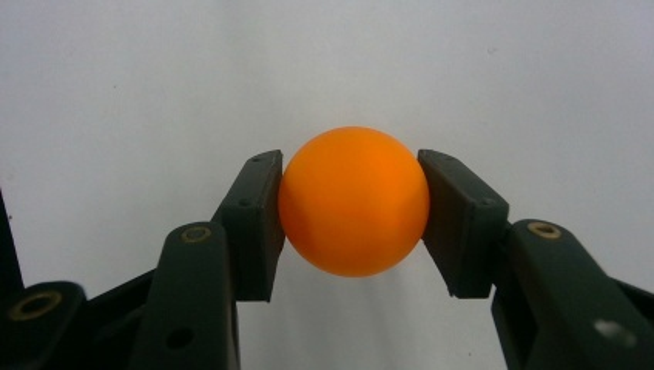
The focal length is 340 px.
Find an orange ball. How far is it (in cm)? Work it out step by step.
Pixel: (352, 188)
Edges: (301, 149), (406, 254)
Span in the image = √((406 - 301)² + (254 - 149)²) = 148 px
Real span ≈ 4.2 cm
Depth = focal length × real span / span in the image = 340 × 4.2 / 148 = 9.6 cm
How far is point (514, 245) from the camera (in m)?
0.072
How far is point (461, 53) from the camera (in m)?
0.156
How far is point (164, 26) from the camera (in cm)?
16.6
